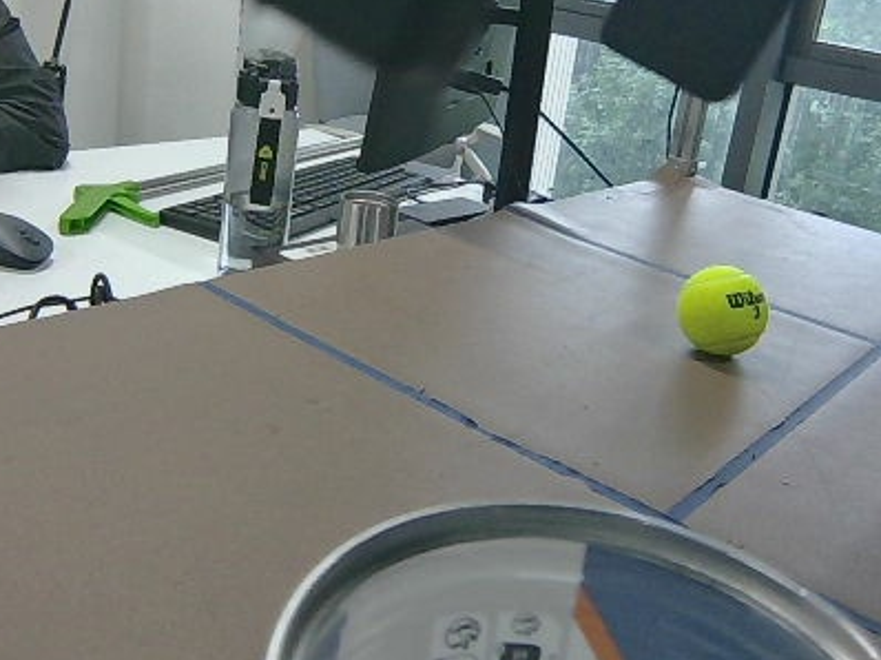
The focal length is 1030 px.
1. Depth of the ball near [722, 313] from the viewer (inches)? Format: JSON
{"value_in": 29.8}
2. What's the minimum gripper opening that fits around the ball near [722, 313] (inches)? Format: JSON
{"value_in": 2.5}
